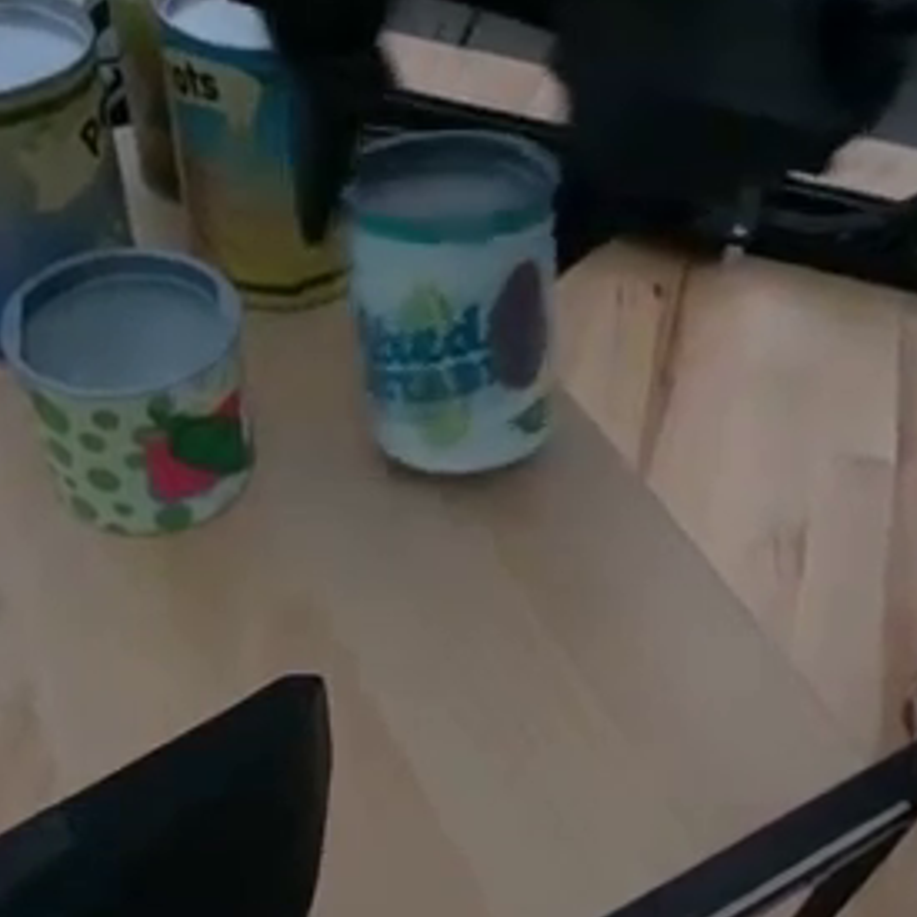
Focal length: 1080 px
Getting the grey-topped can at (121, 331) to the white-topped can at (455, 188) means moving it which way on screen, right or left? -> Right
Regarding the picture, is the white-topped can at (455, 188) down or up from the grey-topped can at (121, 331)? -> Up
Is the measured width of the white-topped can at (455, 188) below 2.6 cm? Yes or no? -> No
Fingers open to 3 cm. Is the grey-topped can at (121, 331) narrow enough for them? Yes or no? -> No
